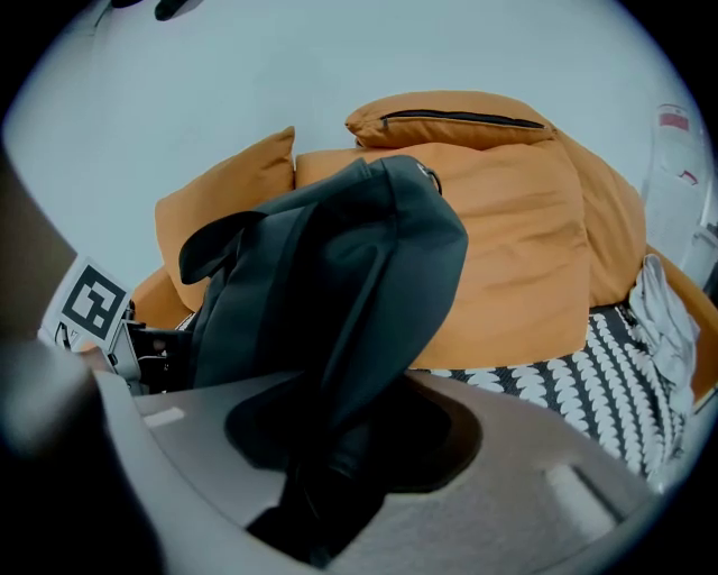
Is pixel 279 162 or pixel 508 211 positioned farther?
pixel 279 162

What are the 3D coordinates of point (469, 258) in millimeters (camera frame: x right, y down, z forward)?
(119, -29, 161)

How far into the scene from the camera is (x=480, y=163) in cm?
14.7

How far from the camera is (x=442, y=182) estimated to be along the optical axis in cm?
16.7

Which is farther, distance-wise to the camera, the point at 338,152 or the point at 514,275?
the point at 338,152

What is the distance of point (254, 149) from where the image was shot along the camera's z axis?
0.674ft

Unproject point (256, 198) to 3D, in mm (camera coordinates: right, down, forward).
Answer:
(-163, -140, 229)

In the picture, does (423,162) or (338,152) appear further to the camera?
(338,152)

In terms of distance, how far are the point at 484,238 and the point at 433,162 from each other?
0.111m

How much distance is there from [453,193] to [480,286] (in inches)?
4.24

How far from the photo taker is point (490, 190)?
14.7cm

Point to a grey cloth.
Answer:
(664,315)

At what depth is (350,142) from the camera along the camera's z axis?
1.044ft

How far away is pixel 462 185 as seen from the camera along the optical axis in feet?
0.521

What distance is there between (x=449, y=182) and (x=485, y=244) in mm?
81

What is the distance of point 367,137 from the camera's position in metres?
0.189

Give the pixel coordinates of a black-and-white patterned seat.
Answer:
(628,377)

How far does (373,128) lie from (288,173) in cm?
15.2

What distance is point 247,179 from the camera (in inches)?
8.47
